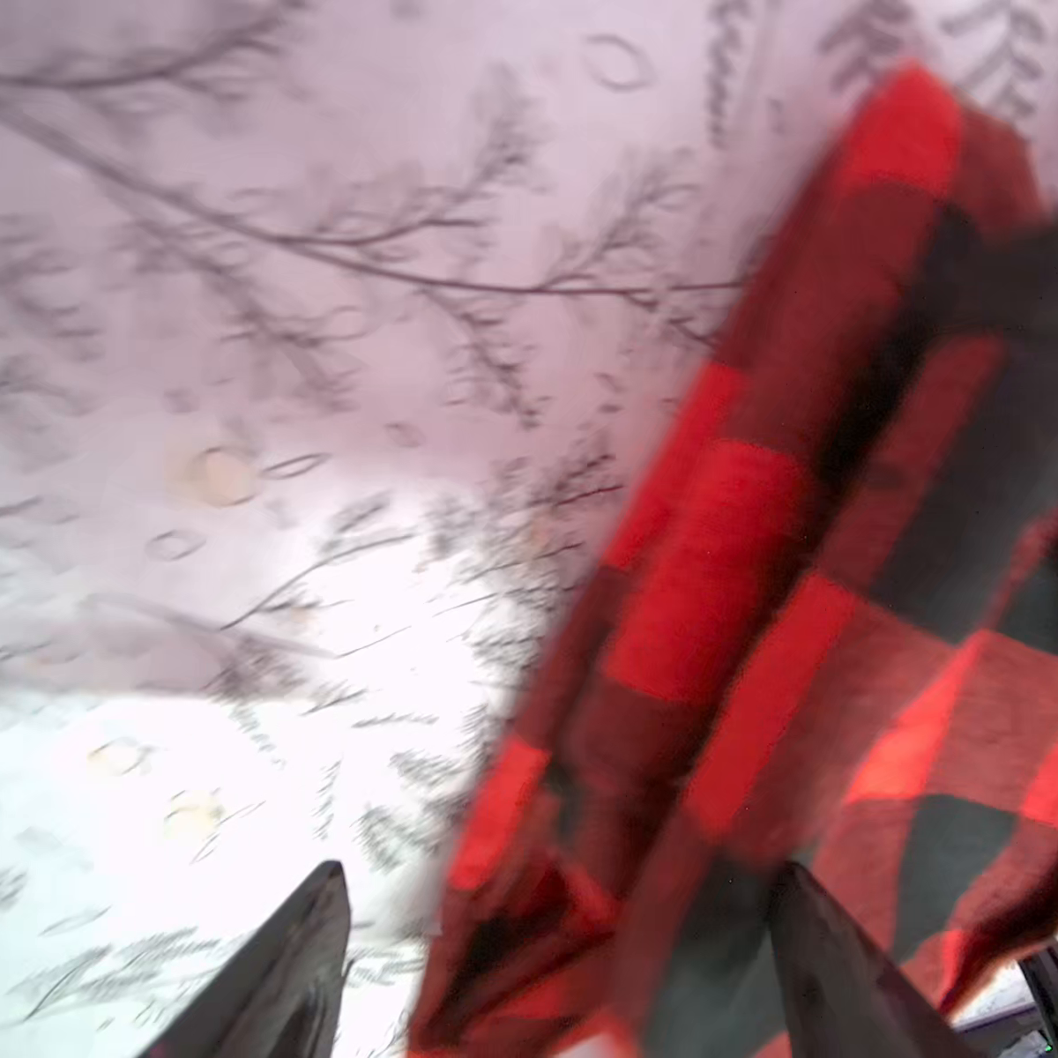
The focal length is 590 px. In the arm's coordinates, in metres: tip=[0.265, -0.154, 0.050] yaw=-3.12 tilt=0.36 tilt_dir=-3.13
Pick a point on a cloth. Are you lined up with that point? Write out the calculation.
Cloth: at (936, 644)
Where the gripper would land: (496, 726)
Gap right in the picture ≈ 0.053 m
Gap up in the picture ≈ 0.039 m
Picture right, in the arm's axes = (cos(yaw), sin(yaw)) = (cos(-3.12), sin(-3.12)) = (-1.000, -0.022)
Picture up, in the arm's axes = (-sin(yaw), cos(yaw)) = (0.022, -1.000)
Move = gap right × picture right + gap up × picture up = 0.053 × (-1.000, -0.022) + 0.039 × (0.022, -1.000) = (-0.052, -0.040) m
New position = tip + move = (0.265, -0.154) + (-0.052, -0.040) = (0.213, -0.194) m
Distance to move = √((-0.052)² + (-0.040)²) = 0.066 m
Lined up (within 0.02 m)? 0.066 ≥ 0.02, so no
